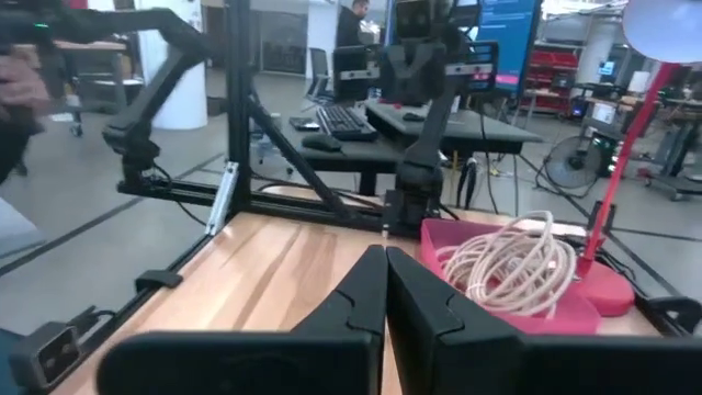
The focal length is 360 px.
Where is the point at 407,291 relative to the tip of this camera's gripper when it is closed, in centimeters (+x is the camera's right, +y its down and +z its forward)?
(0.1, 0.0, -3.4)

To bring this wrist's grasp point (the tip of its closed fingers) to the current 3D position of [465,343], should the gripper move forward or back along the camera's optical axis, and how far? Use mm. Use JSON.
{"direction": "back", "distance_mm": 59}

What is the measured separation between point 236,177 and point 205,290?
0.856ft

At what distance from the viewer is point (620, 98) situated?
4391 mm

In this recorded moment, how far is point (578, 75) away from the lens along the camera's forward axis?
14.914 feet

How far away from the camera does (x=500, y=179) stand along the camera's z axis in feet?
12.285

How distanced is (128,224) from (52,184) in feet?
3.194

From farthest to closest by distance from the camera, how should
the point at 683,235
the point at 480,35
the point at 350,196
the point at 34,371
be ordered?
the point at 683,235
the point at 480,35
the point at 350,196
the point at 34,371

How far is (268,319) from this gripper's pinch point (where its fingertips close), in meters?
0.390

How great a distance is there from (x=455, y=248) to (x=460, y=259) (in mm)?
78

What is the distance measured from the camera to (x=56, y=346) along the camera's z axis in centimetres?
34.0

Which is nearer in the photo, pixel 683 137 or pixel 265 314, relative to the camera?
pixel 265 314

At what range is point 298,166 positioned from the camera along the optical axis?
0.685m

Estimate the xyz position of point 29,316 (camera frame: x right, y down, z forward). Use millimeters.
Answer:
(-1409, 502, 1552)

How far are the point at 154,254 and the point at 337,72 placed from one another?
203.7 centimetres

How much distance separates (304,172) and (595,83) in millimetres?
5094

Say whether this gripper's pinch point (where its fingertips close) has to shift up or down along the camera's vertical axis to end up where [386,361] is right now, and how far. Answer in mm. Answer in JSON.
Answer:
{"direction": "down", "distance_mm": 167}

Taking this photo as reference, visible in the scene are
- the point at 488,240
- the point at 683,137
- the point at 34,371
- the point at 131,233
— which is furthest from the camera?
the point at 683,137

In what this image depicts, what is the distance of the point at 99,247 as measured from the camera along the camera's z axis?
205.7 centimetres

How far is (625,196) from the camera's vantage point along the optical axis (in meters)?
3.840

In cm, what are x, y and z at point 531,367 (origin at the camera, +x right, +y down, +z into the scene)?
(1.8, 1.7, 3.6)

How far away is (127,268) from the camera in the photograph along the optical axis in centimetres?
192.1

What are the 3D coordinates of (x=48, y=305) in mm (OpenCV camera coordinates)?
(-1380, 473, 1617)

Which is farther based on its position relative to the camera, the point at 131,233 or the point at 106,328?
the point at 131,233

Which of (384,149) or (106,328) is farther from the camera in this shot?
(384,149)

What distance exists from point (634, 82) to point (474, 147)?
4.585 m

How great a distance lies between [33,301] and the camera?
1633 millimetres
